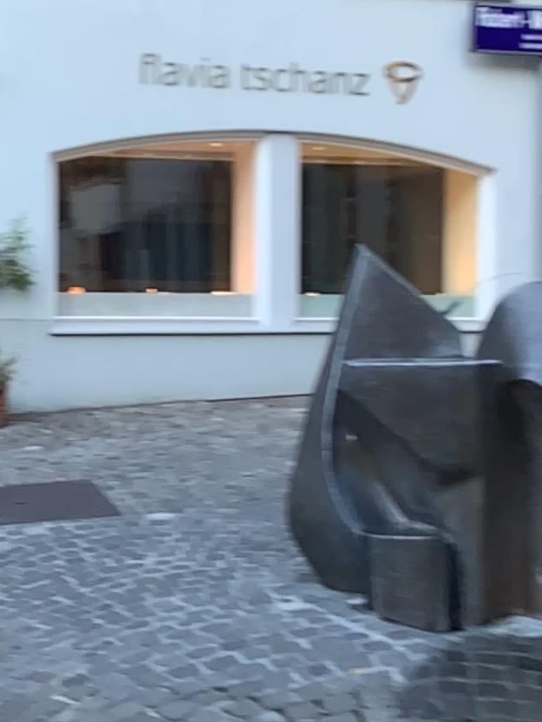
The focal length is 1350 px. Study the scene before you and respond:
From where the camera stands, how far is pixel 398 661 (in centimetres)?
395

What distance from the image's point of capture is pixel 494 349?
4.32m

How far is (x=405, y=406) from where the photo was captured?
169 inches

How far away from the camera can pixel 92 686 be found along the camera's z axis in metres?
3.89

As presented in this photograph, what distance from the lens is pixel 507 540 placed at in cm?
430

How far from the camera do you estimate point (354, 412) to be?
176 inches
